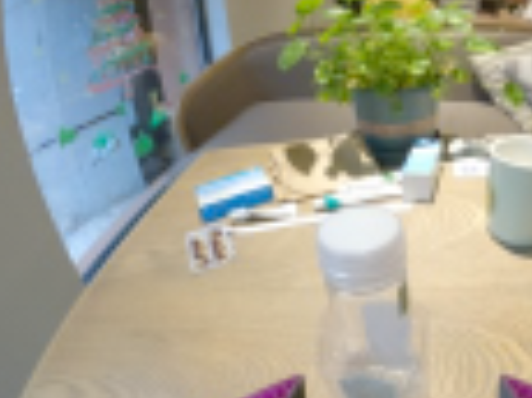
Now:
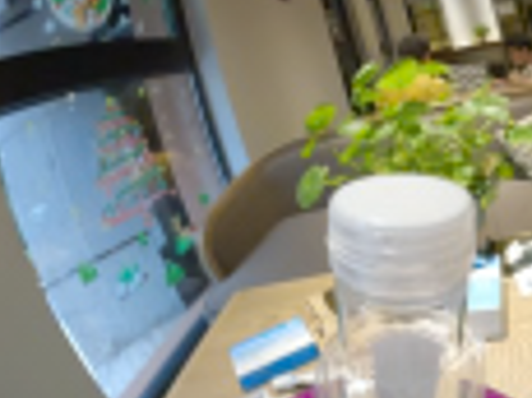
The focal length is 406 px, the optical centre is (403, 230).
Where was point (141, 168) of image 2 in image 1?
[129, 43]
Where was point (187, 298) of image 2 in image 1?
[149, 177]
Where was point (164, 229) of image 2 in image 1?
[137, 108]
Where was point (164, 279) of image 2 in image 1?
[132, 154]
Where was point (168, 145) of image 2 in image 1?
[157, 26]
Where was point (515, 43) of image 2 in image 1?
out of view
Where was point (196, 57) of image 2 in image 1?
out of view
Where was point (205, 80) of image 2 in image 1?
out of view
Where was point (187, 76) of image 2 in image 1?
out of view
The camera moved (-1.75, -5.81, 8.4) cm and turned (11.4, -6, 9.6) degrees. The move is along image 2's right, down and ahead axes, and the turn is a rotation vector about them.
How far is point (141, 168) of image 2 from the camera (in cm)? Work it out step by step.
In image 1: (129, 43)
Lens distortion: too large to triangulate
Depth ≈ 119.9 cm
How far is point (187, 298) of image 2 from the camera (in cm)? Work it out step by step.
In image 1: (149, 177)
Lens distortion: too large to triangulate
Depth ≈ 134.1 cm
